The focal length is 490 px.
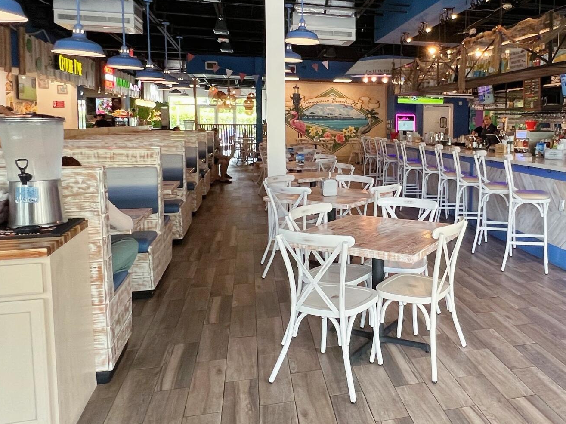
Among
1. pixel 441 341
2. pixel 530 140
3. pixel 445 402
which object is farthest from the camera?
pixel 530 140

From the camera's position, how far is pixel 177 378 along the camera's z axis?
11.2 ft

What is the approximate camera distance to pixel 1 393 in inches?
109

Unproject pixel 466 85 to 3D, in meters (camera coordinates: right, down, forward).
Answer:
(3.93, -2.69, 9.66)

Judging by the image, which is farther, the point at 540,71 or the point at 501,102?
the point at 501,102

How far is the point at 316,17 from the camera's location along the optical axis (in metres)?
10.8

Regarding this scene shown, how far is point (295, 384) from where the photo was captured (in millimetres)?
3168

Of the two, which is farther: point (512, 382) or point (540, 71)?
point (540, 71)

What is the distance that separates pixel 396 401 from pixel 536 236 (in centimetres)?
332

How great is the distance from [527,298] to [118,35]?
14316 millimetres

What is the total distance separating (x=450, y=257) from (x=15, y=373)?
2.39 m

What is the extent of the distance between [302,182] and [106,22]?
6848mm

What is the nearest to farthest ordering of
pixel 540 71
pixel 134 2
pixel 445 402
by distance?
pixel 445 402, pixel 540 71, pixel 134 2

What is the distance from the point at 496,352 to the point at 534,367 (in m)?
0.31

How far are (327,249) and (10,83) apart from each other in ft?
36.5

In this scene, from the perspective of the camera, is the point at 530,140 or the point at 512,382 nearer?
the point at 512,382

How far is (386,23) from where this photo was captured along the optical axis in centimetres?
1148

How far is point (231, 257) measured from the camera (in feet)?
20.4

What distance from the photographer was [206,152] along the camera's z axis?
11.6 metres

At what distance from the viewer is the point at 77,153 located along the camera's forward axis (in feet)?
17.4

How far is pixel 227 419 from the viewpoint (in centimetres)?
290

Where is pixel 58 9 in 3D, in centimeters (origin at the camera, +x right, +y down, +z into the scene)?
(-396, -389, 1053)

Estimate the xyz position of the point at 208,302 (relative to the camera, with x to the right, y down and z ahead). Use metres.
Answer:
(-0.55, 0.77, 4.78)
